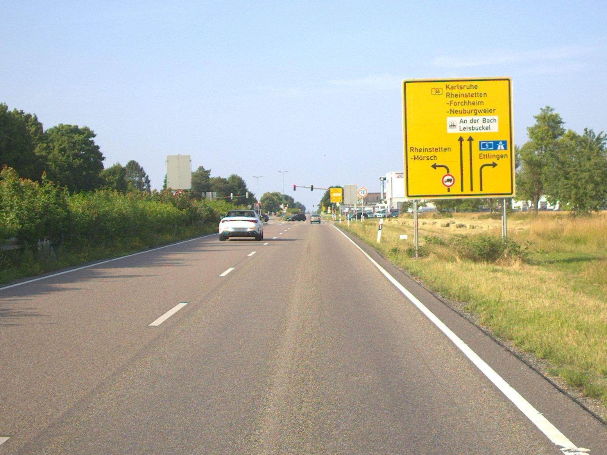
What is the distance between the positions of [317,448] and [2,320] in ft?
32.9

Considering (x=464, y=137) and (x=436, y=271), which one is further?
(x=464, y=137)

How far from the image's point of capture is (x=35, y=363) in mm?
12857

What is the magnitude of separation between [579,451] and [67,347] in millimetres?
7332

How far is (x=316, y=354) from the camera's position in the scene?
13670mm

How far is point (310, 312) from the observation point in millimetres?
18948

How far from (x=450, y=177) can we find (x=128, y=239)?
454 inches

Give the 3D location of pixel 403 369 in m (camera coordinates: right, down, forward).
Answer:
(0.93, 1.32, 12.52)

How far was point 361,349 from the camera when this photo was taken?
1409 cm

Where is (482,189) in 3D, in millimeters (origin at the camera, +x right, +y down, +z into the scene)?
(4873, -1028, 36424)

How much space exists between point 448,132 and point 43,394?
26.7 meters

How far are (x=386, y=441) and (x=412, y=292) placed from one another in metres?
14.5

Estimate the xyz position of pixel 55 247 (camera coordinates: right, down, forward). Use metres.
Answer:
(-5.63, 0.46, 30.55)

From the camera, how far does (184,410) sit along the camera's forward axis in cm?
997

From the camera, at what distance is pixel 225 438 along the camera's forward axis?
28.9 ft

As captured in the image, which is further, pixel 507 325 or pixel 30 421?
pixel 507 325

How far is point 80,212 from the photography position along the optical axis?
35.6 meters

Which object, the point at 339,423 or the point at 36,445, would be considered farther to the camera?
the point at 339,423

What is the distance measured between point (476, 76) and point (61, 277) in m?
14.0

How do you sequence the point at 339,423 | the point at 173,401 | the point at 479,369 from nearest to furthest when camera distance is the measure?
the point at 339,423, the point at 173,401, the point at 479,369

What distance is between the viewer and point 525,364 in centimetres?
1288

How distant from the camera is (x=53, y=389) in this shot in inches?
434

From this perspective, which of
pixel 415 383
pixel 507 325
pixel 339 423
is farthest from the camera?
pixel 507 325
